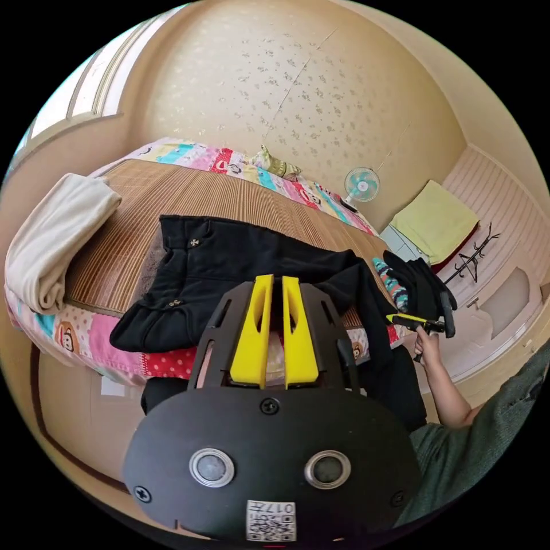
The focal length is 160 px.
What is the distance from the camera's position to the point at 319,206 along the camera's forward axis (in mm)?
1162

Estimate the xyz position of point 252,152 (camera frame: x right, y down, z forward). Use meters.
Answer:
(-0.271, -1.330, 1.345)

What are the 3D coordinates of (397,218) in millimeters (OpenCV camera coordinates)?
(1881, -974, 2014)

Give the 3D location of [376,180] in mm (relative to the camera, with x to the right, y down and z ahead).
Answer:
(1049, -1070, 1345)

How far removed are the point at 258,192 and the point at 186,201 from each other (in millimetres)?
427

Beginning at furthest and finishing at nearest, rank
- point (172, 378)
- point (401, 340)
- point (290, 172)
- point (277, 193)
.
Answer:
point (290, 172) → point (277, 193) → point (401, 340) → point (172, 378)

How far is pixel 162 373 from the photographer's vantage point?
0.702ft

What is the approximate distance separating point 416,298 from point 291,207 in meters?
0.836

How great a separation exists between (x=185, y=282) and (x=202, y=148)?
1.481 m

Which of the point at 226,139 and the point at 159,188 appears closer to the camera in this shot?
the point at 159,188

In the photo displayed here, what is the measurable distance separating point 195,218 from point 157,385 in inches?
15.93

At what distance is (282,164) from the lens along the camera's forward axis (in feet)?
4.330

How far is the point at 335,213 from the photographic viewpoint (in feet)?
4.000

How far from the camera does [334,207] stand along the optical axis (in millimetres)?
1348

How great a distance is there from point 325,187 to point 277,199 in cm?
125.3

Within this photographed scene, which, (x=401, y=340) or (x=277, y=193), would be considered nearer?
(x=401, y=340)

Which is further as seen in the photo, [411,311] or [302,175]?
[302,175]

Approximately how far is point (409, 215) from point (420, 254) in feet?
2.163

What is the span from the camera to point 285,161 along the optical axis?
1473 mm

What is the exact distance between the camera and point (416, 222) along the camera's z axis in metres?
1.762

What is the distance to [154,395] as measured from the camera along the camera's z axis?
19.5 centimetres

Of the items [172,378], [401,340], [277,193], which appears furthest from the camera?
[277,193]

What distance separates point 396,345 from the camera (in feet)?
1.631
